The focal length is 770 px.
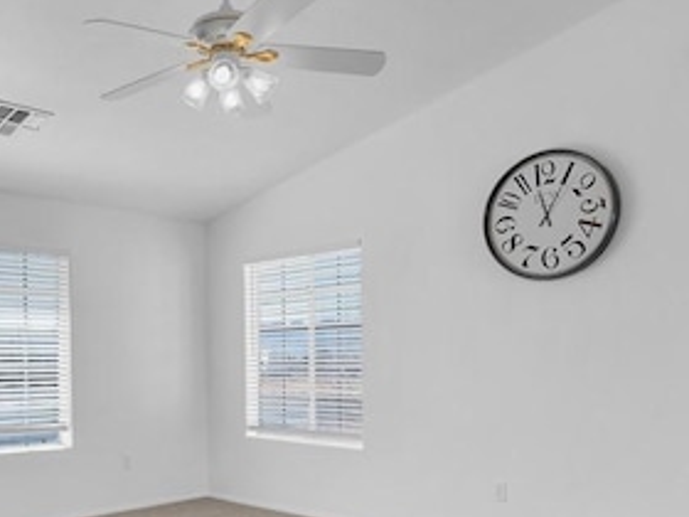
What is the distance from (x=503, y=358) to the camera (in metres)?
4.88

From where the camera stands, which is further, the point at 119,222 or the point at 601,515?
the point at 119,222

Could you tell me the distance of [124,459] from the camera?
581 cm

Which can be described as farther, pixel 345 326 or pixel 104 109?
pixel 345 326

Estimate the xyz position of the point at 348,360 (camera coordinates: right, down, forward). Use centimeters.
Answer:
(1, 76, 569)

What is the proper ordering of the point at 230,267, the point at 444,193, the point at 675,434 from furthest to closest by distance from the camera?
the point at 230,267, the point at 444,193, the point at 675,434

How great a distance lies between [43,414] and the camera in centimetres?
541

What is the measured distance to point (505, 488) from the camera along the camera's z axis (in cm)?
477

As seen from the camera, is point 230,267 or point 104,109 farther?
point 230,267

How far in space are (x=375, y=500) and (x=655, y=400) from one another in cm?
193

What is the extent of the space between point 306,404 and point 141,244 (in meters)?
1.87

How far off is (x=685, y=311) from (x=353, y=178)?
91.6 inches

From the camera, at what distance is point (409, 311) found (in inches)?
209

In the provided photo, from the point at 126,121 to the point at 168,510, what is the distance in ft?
9.93

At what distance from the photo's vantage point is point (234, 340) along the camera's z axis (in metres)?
6.37

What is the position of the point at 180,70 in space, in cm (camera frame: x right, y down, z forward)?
(-62, -69, 291)

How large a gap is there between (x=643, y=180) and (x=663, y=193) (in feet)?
0.41

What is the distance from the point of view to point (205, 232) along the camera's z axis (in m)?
6.72

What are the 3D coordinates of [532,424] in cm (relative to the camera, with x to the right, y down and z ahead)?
(107, 99, 472)

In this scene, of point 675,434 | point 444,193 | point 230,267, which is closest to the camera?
point 675,434

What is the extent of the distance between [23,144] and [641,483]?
4.03 metres

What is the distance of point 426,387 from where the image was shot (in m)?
5.17

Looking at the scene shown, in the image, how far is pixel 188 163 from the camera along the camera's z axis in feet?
17.7
